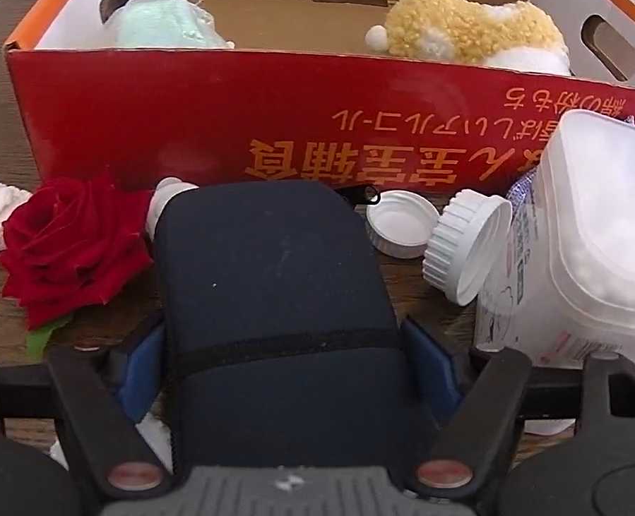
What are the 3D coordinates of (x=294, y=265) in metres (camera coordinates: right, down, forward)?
(-0.006, 0.002, 0.146)

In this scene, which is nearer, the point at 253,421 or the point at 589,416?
the point at 589,416

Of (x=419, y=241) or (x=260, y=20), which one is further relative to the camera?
(x=260, y=20)

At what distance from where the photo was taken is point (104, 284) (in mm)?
155

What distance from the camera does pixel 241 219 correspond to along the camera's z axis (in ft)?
0.511

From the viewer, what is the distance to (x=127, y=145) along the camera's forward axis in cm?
17.6

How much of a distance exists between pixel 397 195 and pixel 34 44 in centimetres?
15.2

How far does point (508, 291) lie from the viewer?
147mm

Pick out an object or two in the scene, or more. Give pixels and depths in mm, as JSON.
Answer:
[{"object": "red cardboard box", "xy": [226, 116], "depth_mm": 172}, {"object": "dark blue soft case", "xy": [275, 271], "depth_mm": 145}, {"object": "yellow plush toy", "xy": [473, 31], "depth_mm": 240}, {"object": "tipped white bottle", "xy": [608, 238], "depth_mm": 105}, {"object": "loose white cap", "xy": [399, 222], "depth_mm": 204}]

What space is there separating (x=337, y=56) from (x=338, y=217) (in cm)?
5.1

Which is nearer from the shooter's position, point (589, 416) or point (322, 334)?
point (589, 416)

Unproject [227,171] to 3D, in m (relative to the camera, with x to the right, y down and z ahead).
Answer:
(-0.033, -0.032, 0.191)

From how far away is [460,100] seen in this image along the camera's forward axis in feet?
0.579

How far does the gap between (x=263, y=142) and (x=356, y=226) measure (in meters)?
0.051

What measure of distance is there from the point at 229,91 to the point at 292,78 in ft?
0.069

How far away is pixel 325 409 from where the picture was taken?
122 millimetres

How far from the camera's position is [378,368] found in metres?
0.130

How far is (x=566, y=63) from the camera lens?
236 mm
